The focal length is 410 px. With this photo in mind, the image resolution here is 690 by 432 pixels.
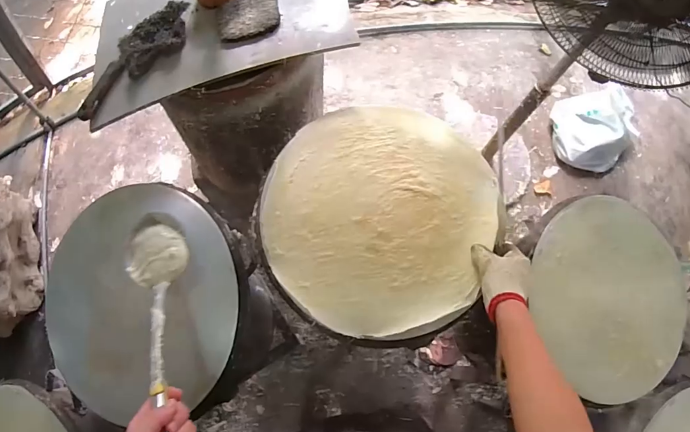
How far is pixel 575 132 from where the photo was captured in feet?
5.058

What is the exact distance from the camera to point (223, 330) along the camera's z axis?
0.564 meters

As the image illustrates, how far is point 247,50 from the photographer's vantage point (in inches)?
24.24

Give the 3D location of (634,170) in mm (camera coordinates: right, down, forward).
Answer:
(1380, -268, 1603)

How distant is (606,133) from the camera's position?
151.5 cm

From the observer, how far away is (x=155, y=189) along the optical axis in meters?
0.633

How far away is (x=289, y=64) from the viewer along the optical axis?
0.646 meters

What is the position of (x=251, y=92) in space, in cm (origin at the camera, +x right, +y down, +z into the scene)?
(-16.4, -20.7, 65.0)

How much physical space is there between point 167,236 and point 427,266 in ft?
1.240

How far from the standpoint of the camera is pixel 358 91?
5.415 feet

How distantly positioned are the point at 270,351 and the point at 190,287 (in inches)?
19.79

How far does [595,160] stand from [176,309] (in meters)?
1.683

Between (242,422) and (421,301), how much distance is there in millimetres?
986

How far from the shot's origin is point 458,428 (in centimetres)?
129.0

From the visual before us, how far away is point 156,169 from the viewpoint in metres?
1.519

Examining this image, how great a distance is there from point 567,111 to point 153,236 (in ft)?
5.747

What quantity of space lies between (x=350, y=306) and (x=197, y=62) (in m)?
0.469

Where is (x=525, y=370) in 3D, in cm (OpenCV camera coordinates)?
(20.5, 17.8, 41.0)
